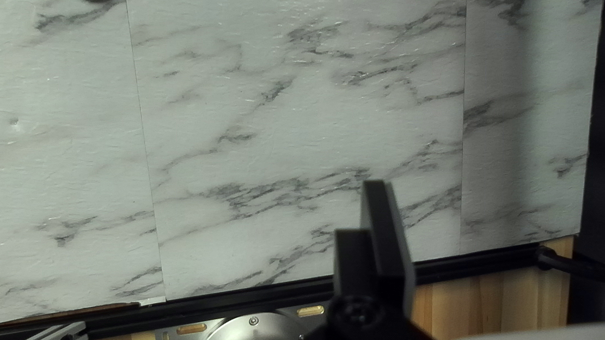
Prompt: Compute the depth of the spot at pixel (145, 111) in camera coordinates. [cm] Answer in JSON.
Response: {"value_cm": 50.3}

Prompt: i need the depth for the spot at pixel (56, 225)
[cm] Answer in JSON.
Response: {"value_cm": 50.1}

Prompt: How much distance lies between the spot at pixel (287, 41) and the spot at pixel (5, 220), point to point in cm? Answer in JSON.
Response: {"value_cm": 28.6}

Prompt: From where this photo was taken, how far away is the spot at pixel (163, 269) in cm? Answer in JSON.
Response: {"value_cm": 53.5}

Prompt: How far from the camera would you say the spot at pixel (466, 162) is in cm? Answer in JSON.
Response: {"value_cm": 60.4}

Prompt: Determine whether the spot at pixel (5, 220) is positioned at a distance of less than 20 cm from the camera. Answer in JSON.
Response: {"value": false}

